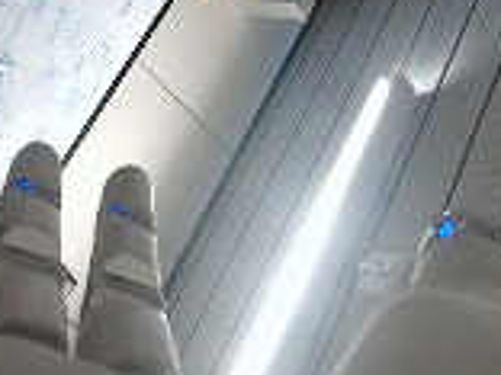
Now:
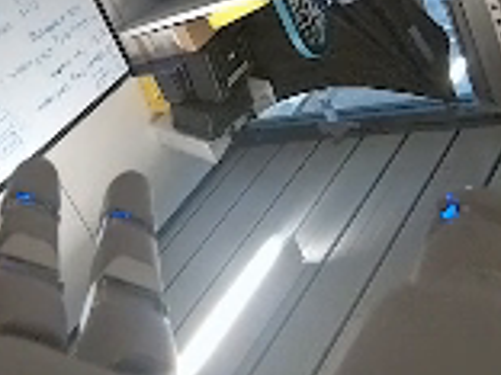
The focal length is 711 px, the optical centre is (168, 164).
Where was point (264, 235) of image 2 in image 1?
[371, 78]
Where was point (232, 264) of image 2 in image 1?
[344, 114]
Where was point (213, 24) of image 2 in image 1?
out of view
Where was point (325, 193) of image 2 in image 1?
[427, 20]
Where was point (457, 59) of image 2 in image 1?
out of view
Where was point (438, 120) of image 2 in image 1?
out of view
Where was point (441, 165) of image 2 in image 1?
out of view
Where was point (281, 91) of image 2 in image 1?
out of view
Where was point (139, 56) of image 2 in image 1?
out of view
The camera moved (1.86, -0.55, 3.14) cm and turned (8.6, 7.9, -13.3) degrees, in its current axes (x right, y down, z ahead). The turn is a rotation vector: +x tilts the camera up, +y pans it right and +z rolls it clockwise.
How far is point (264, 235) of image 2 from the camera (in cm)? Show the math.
Match in image 1: (371, 78)
Lens distortion: small, but non-square pixels can throw off triangulation
Depth by eye ≈ 238.8 cm
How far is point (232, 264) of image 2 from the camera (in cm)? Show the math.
Match in image 1: (344, 114)
Lens distortion: small, but non-square pixels can throw off triangulation
Depth by eye ≈ 234.7 cm
